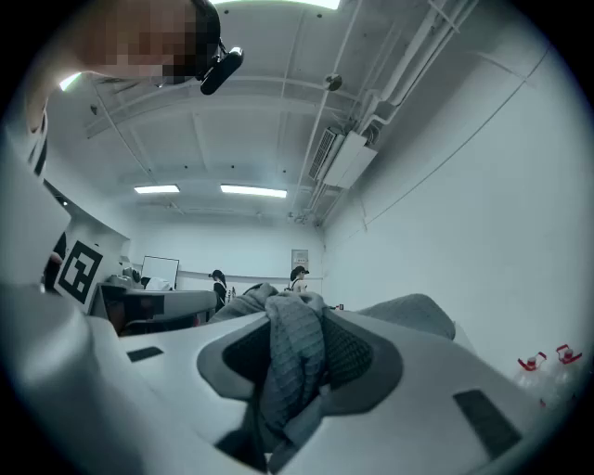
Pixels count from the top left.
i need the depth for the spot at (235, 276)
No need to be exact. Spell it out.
Eleven feet.
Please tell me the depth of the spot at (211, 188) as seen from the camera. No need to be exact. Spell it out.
Ten feet.
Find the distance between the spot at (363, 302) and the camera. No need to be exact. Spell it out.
Seven feet.
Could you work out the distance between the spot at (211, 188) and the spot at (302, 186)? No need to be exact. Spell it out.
Seven feet.
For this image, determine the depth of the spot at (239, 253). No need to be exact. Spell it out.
Twelve feet.
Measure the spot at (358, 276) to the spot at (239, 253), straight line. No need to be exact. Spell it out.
Nine feet.
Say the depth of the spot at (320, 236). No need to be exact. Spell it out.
Thirteen feet.
